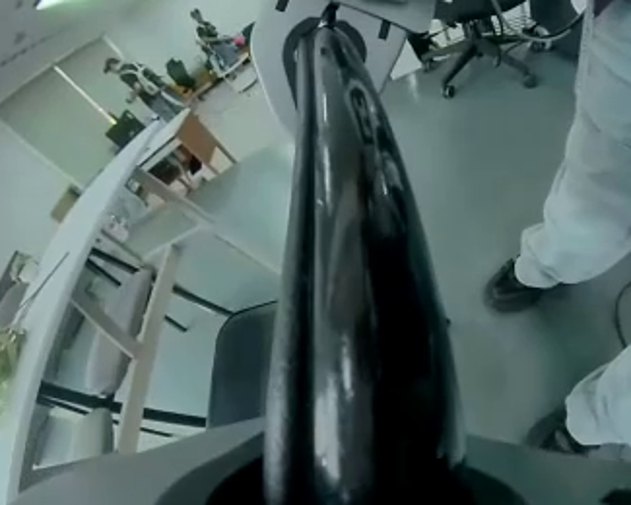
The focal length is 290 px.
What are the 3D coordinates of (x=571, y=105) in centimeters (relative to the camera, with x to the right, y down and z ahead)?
(110.6, -65.8, 95.9)

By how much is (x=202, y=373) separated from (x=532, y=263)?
1345 mm

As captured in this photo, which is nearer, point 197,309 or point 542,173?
point 542,173

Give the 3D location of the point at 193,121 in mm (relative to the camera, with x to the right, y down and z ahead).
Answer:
(-972, -1046, 2165)

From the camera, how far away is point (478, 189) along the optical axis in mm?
1006

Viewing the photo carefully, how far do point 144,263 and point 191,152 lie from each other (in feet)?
4.938

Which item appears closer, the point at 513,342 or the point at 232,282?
the point at 513,342

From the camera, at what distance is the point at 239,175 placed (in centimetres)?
220.4

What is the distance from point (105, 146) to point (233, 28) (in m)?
3.615

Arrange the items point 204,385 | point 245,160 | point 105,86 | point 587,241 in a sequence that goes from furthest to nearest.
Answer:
point 105,86 > point 245,160 > point 204,385 > point 587,241

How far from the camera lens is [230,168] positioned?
2.398 m

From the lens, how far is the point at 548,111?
39.75 inches

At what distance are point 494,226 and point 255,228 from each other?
122.7cm

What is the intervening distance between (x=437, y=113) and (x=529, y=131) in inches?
18.67

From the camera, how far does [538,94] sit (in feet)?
3.557

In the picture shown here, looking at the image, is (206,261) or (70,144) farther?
(70,144)

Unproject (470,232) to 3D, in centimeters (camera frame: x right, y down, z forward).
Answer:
(53.2, -7.4, 93.7)

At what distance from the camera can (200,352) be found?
133.6 centimetres

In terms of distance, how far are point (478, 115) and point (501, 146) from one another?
0.851ft

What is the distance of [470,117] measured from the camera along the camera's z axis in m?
1.224

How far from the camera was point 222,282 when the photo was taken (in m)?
1.555

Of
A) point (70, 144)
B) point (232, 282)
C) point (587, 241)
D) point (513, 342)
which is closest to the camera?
point (587, 241)

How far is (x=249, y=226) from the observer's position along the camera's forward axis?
1.719 meters
